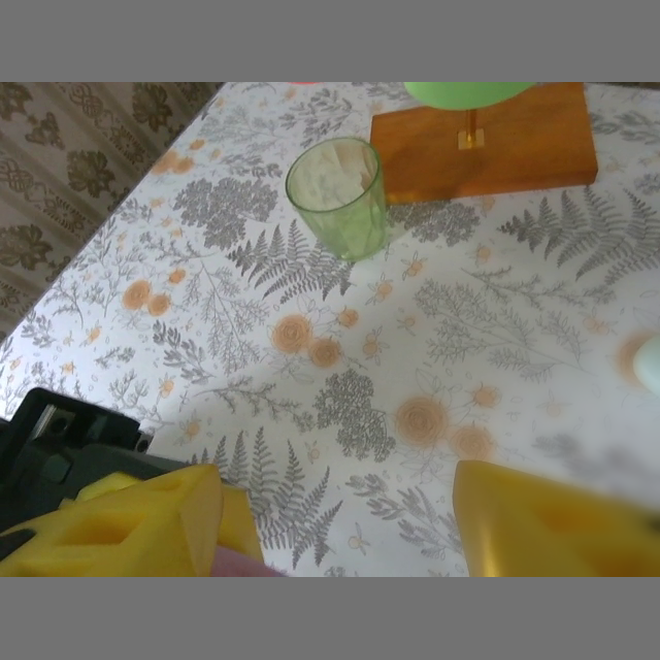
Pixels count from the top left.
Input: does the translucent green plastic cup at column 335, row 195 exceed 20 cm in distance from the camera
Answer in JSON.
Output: {"answer": true}
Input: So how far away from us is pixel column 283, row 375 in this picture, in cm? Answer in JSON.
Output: {"answer_cm": 37.7}
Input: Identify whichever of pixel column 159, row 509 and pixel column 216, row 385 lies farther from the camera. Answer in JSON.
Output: {"answer": "pixel column 216, row 385"}
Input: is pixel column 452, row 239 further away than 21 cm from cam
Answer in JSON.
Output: {"answer": true}
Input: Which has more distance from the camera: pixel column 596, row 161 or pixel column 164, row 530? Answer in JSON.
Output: {"answer": "pixel column 596, row 161"}
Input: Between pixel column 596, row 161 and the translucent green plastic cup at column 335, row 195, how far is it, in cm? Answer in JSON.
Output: {"answer_cm": 23.5}
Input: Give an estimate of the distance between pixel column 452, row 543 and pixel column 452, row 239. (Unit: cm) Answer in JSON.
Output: {"answer_cm": 26.0}
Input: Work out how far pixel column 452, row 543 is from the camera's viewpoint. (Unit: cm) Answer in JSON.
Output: {"answer_cm": 28.3}
